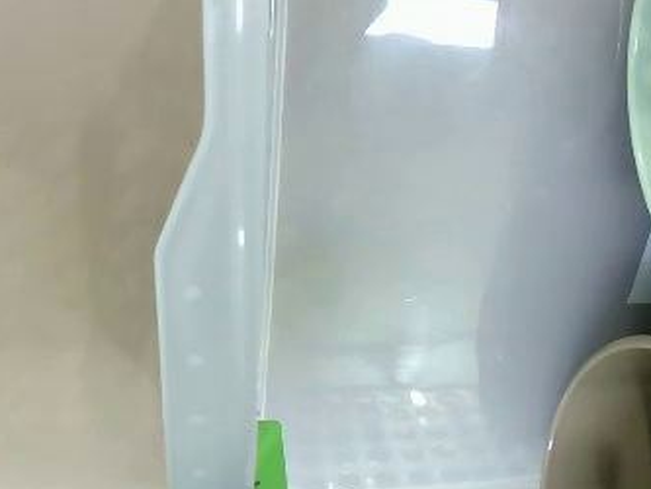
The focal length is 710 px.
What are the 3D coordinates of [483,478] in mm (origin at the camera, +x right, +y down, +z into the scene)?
(55, 78, 228)

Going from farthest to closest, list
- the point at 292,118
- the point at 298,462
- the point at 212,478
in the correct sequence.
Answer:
the point at 298,462 > the point at 292,118 > the point at 212,478

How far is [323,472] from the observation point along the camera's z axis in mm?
215

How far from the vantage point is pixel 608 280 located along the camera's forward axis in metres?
0.20

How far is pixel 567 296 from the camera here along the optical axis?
196mm

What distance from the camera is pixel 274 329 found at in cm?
18.5

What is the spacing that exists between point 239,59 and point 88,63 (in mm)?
72

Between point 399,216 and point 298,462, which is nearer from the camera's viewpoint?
point 399,216

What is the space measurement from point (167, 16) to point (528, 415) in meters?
0.16

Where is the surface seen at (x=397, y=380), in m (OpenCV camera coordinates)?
(0.021, 0.039, 0.200)

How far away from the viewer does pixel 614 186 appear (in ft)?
0.60

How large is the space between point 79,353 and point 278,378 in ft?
0.18

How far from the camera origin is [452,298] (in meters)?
0.19

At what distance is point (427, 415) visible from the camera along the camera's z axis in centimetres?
20.9

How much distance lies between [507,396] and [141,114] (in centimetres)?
13.6

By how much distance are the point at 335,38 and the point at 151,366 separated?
0.10 meters

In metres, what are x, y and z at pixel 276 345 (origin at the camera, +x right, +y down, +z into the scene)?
(-0.013, 0.027, 0.188)

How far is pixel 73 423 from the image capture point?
0.622ft

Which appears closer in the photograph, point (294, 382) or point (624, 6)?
point (624, 6)

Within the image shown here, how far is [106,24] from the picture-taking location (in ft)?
0.45

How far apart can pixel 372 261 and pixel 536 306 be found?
0.172ft

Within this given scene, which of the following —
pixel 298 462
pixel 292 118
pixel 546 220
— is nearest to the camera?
pixel 292 118
